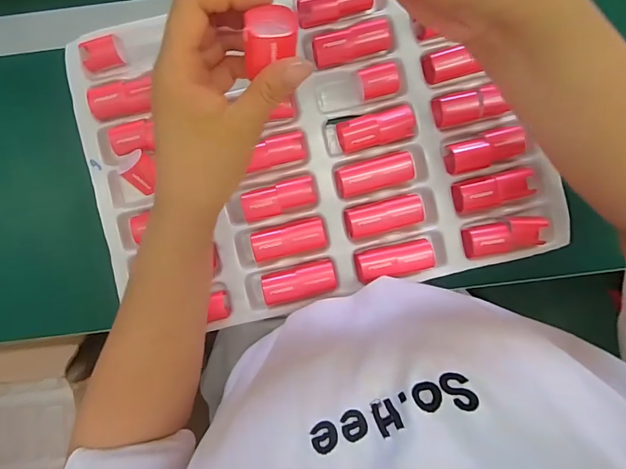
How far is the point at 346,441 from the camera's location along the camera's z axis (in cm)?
22.9

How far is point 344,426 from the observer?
0.233 metres

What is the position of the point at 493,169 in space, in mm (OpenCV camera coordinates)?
(175, -66, 418)

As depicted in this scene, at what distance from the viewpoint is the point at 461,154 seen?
413mm

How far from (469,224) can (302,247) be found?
0.169 metres

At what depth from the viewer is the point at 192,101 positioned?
217mm

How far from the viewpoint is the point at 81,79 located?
38.3cm

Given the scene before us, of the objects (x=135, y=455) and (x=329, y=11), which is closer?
(x=135, y=455)

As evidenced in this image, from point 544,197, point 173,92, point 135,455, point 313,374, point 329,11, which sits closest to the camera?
point 173,92

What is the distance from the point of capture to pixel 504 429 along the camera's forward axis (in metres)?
0.223

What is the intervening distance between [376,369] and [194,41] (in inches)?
8.40

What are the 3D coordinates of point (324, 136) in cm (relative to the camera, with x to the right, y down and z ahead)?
(1.1, -10.1, 41.7)

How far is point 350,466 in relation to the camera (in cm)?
22.0

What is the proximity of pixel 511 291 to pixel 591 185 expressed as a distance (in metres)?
0.285

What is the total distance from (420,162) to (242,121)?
244 mm

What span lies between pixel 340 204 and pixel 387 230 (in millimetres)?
53

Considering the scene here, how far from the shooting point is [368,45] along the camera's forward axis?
1.297 ft

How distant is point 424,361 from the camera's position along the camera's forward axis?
25.6 cm

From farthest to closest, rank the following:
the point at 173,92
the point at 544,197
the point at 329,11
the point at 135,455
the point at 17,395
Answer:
1. the point at 17,395
2. the point at 544,197
3. the point at 329,11
4. the point at 135,455
5. the point at 173,92

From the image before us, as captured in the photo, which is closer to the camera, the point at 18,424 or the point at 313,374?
the point at 313,374

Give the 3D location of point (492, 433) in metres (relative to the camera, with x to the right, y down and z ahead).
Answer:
(0.087, 0.097, 0.223)

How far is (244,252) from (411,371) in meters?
0.226

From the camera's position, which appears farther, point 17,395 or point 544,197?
point 17,395
